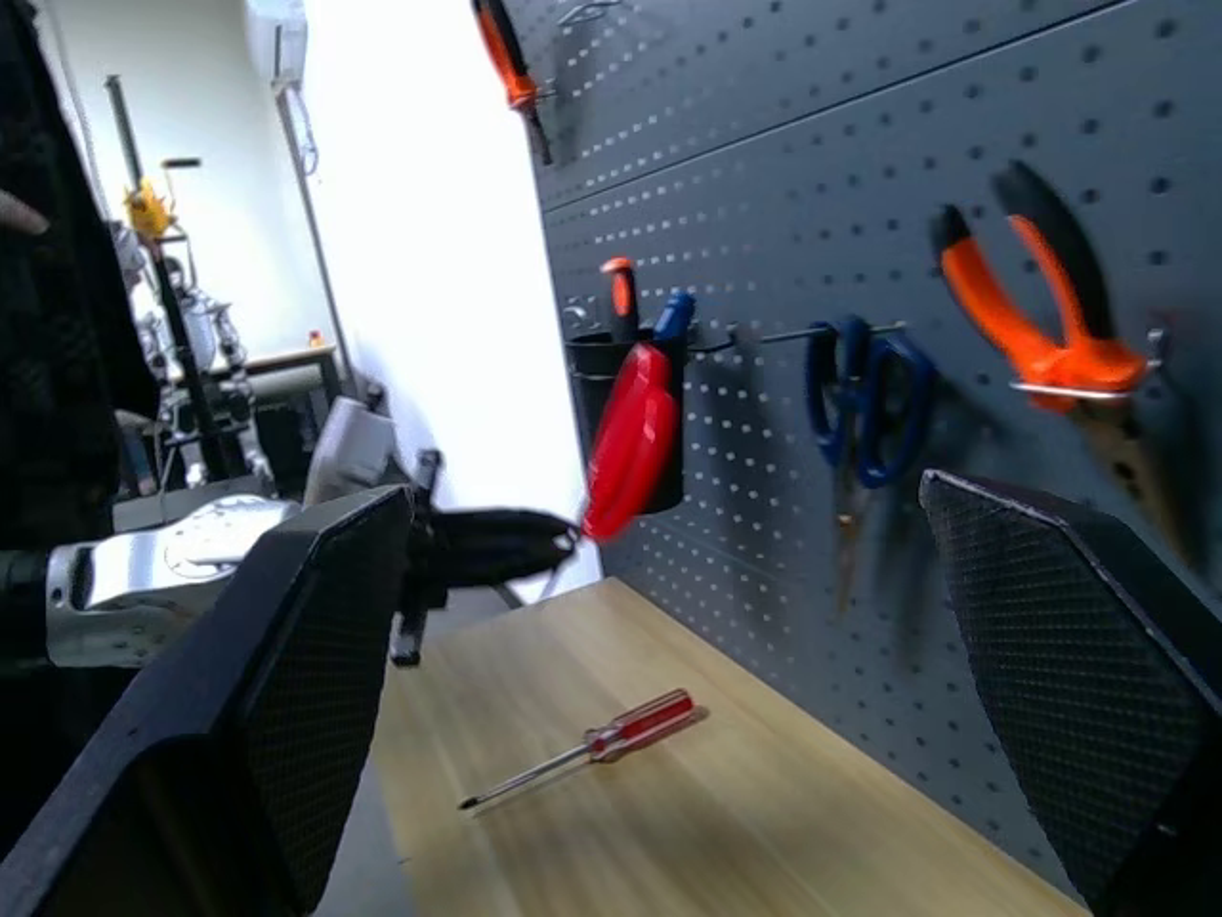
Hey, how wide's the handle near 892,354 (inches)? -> around 1.2 inches
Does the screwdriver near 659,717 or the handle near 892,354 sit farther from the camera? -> the screwdriver
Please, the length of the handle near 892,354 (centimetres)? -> around 7.1 centimetres
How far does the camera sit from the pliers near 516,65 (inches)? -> around 25.6 inches
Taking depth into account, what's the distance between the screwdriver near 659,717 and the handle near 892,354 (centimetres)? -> around 32.9 centimetres
